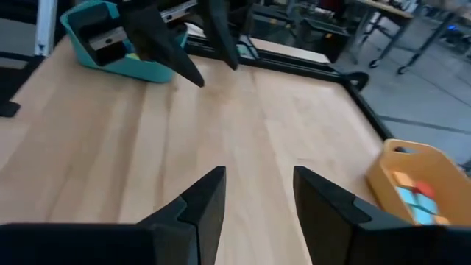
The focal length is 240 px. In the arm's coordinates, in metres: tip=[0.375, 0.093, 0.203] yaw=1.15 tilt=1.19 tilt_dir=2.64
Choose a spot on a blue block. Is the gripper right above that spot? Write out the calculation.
Blue block: pixel (425, 202)
Spot straight below the gripper: below the picture
Error right in the picture ≈ 0.361 m
Error up in the picture ≈ 0.151 m
Picture right, in the arm's axes = (cos(yaw), sin(yaw)) = (cos(1.15), sin(1.15)) = (0.408, 0.913)
Picture up, in the arm's axes = (-sin(yaw), cos(yaw)) = (-0.913, 0.408)
Move = error right × picture right + error up × picture up = 0.361 × (0.408, 0.913) + 0.151 × (-0.913, 0.408) = (0.009, 0.391) m
Goal = tip + move = (0.375, 0.093) + (0.009, 0.391) = (0.384, 0.484) m
Distance to move = √(0.009² + 0.391²) = 0.391 m
Lined up (within 0.02 m)? 0.391 ≥ 0.02, so no
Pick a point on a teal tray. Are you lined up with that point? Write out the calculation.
Teal tray: pixel (149, 71)
Spot straight below the gripper: below the picture
Error right in the picture ≈ -0.145 m
Error up in the picture ≈ 0.345 m
Picture right, in the arm's axes = (cos(yaw), sin(yaw)) = (cos(1.15), sin(1.15)) = (0.408, 0.913)
Picture up, in the arm's axes = (-sin(yaw), cos(yaw)) = (-0.913, 0.408)
Move = error right × picture right + error up × picture up = -0.145 × (0.408, 0.913) + 0.345 × (-0.913, 0.408) = (-0.374, 0.008) m
Goal = tip + move = (0.375, 0.093) + (-0.374, 0.008) = (0.001, 0.101) m
Distance to move = √((-0.374)² + 0.008²) = 0.374 m
Lined up (within 0.02 m)? 0.374 ≥ 0.02, so no
